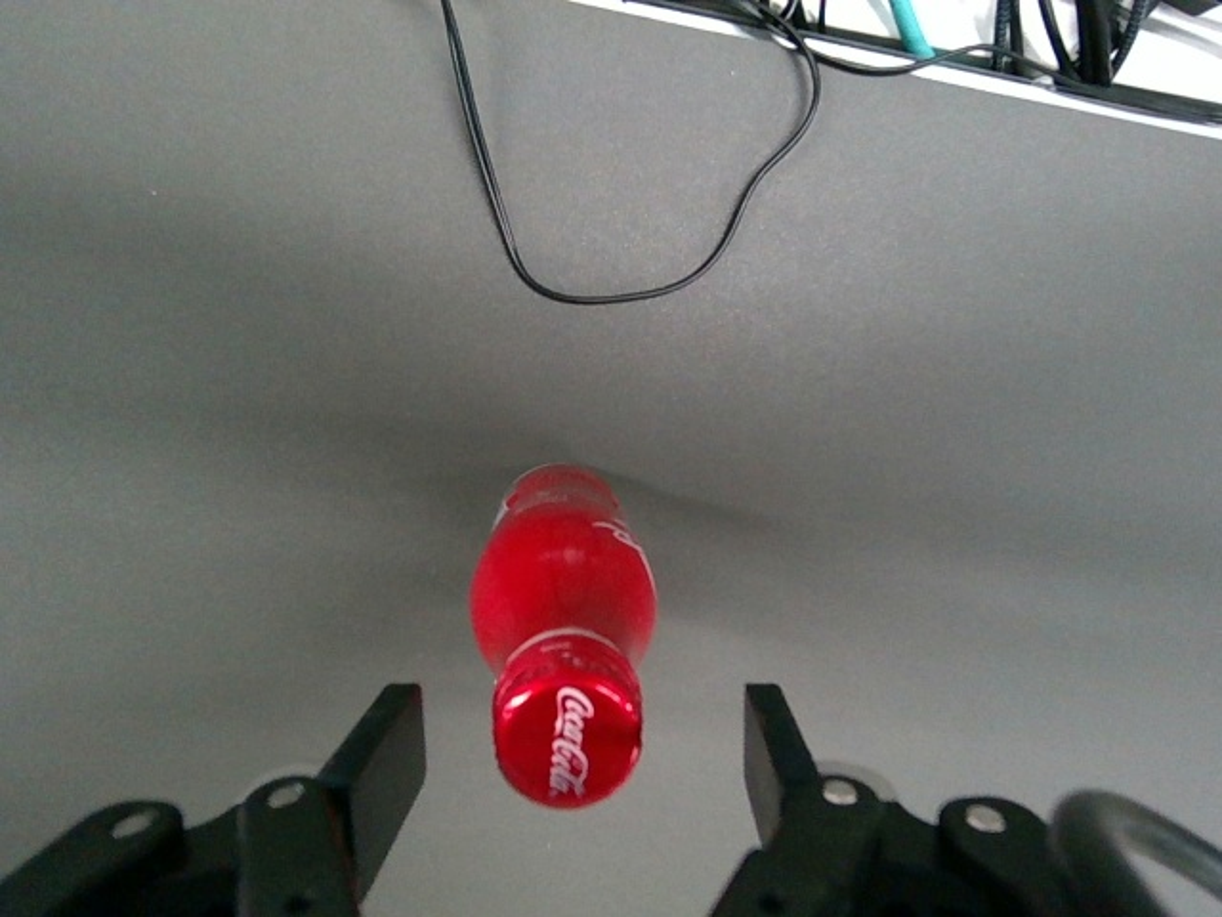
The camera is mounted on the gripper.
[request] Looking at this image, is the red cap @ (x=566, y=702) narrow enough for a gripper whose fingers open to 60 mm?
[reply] Yes
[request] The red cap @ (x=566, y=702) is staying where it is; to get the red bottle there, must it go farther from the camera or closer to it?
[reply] Closer
